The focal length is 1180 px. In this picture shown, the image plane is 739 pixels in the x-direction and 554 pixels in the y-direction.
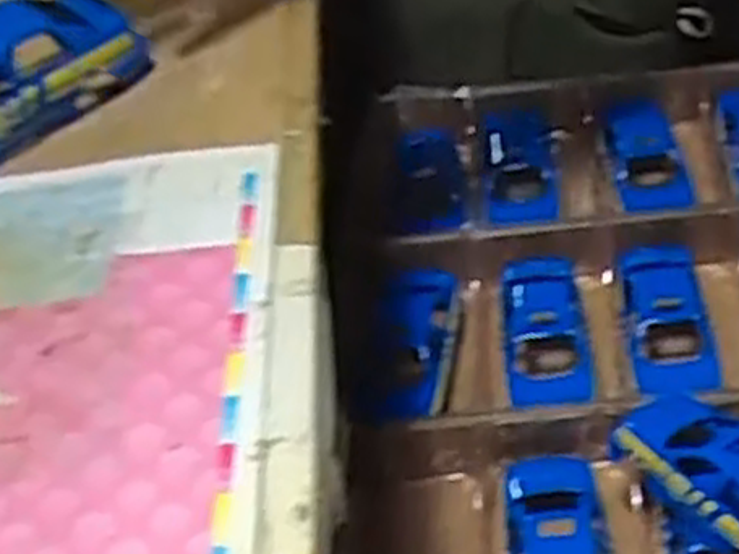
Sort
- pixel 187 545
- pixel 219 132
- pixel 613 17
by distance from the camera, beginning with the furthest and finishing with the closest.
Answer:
1. pixel 613 17
2. pixel 219 132
3. pixel 187 545

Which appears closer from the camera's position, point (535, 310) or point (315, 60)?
point (315, 60)

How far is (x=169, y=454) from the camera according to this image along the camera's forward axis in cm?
38.0

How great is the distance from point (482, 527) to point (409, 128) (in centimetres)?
33.9

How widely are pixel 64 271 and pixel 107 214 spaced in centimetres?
3.2

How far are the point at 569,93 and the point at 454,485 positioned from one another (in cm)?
31.6

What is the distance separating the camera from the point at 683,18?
890mm

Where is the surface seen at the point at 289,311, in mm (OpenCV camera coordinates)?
(-27, 12, 418)

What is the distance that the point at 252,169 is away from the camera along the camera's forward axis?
0.48m

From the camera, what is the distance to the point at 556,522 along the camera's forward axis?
557 millimetres

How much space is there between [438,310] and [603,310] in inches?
3.99

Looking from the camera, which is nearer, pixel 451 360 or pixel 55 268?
pixel 55 268

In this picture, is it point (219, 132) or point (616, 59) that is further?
point (616, 59)

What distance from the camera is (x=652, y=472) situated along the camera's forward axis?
0.54 meters

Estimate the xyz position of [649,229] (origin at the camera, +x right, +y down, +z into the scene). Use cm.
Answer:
(16.7, -2.9, 70.0)

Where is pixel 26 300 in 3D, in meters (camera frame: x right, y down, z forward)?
(-0.121, 0.009, 0.442)

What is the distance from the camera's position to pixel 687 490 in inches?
20.77

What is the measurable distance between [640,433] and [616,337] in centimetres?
12.0

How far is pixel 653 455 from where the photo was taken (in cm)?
54.4

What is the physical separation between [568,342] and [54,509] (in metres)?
0.37

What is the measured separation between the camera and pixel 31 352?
42.2 centimetres

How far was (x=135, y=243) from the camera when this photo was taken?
0.45m

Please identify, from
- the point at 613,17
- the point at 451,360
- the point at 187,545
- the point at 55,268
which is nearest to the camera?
the point at 187,545
